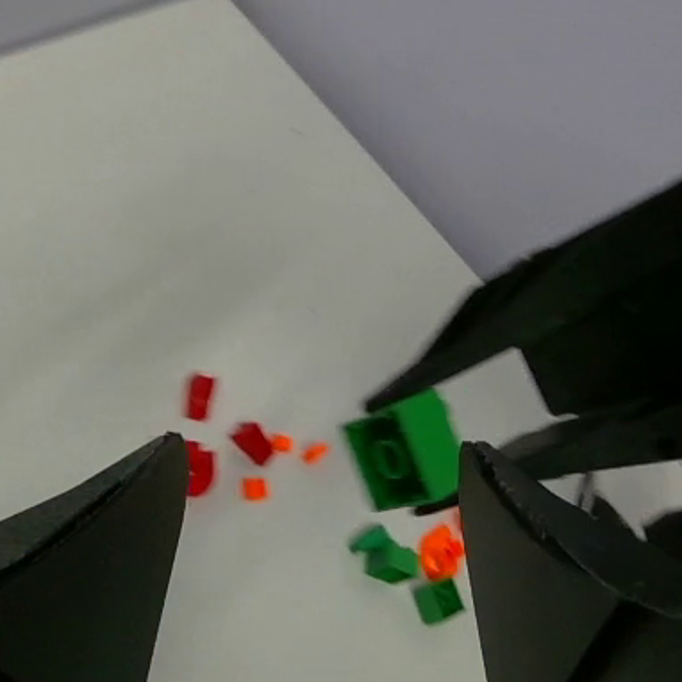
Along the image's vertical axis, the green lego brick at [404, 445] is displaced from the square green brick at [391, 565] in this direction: up.
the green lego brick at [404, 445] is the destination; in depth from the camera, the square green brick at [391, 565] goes closer
